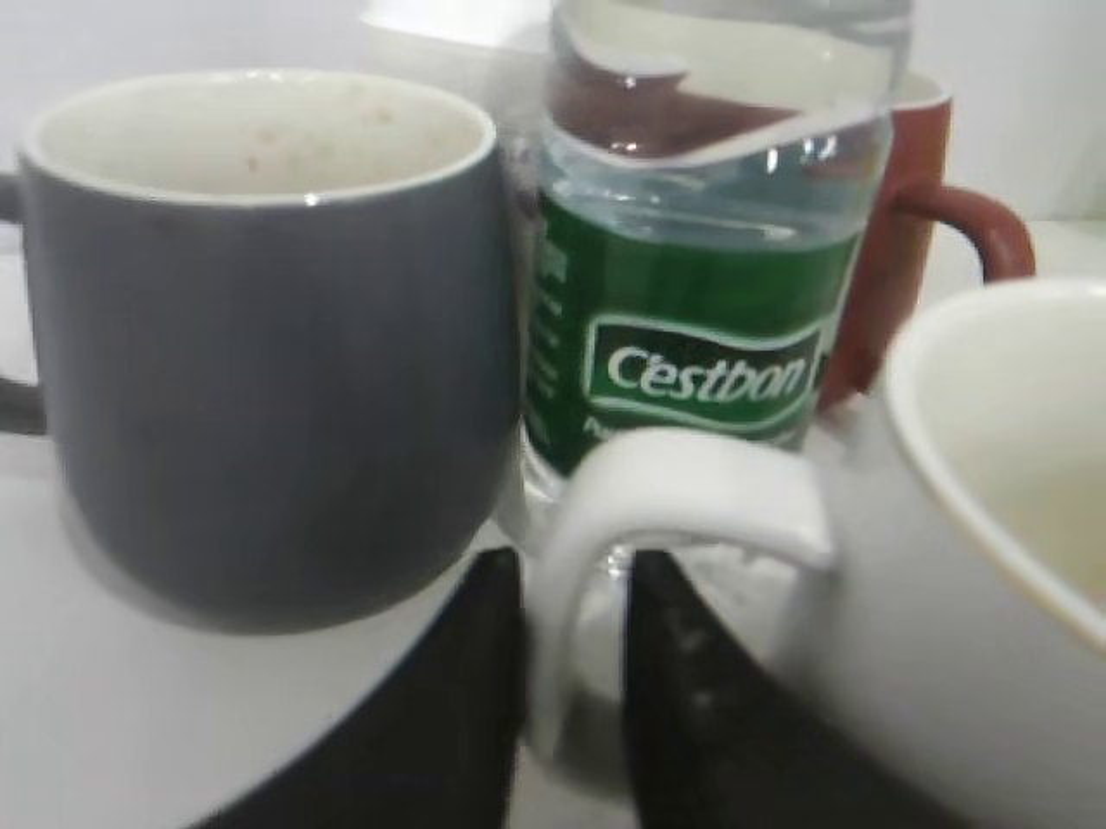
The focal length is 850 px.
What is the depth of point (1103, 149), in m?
0.376
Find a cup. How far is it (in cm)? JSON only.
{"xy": [916, 199], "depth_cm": 19.5}
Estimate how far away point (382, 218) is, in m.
0.126
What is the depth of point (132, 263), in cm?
12.0
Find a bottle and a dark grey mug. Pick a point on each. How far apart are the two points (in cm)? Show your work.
Bottle: pixel (716, 137), depth ≈ 12.5 cm
Dark grey mug: pixel (270, 289), depth ≈ 12.2 cm
Difference in the image plane ≈ 6.8 cm
Depth difference = 12.5 - 12.2 = 0.3 cm
Straight-line distance = sqrt(difference in the image plane^2 + depth difference^2) = sqrt(6.8^2 + 0.3^2) = 6.8 cm
